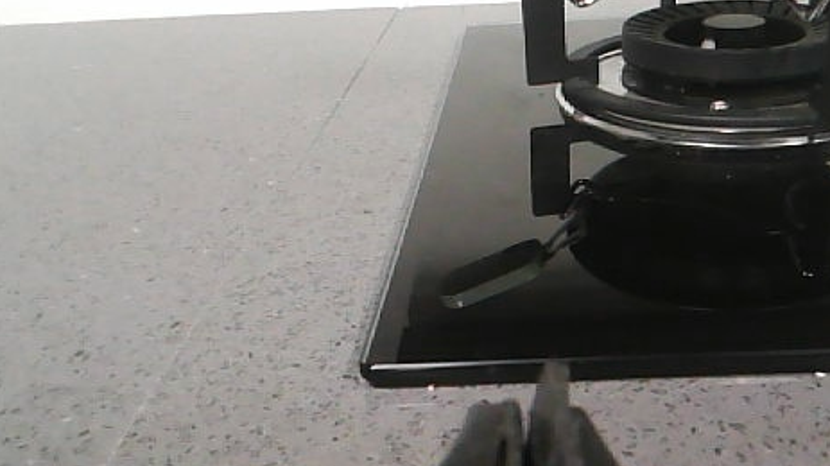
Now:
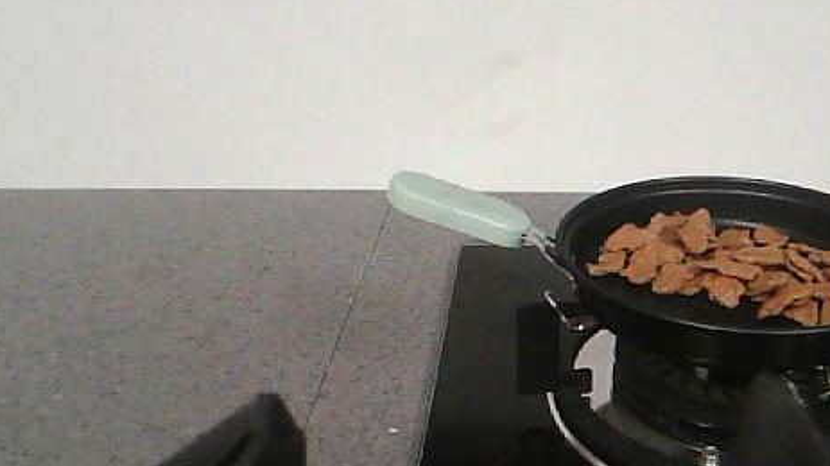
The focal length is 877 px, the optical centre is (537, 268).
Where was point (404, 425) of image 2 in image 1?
[418, 129]
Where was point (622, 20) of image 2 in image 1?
out of view
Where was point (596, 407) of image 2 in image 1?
[606, 90]
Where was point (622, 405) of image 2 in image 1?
[632, 92]
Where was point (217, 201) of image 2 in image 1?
[223, 20]
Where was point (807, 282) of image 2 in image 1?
out of view
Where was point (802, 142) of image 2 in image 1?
out of view
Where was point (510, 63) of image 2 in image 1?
out of view
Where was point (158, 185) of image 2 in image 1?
[164, 14]
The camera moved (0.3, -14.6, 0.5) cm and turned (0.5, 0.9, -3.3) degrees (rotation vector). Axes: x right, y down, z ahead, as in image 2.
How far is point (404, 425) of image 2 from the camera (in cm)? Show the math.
Same point in image 1: (418, 129)
Lens distortion: small
With the camera's turn undone = (418, 129) rotated by (-0.5, -0.9, 3.3) degrees = (412, 130)
Parallax in y = 130 - 425 = -295 px
Pixels from centre = 130 - 268 = -138 px
Depth = (focal length * move down - pixels from centre * move ahead) / parallax = (877 * (-14.6) - (-138) * 0.5) / (-295) = (-12804.2 - (-69)) / (-295) = -12735.2 / (-295) = 43.2 cm
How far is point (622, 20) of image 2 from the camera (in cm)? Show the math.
Same point in image 1: out of view, so can't triangulate
Depth: about 62.8 cm
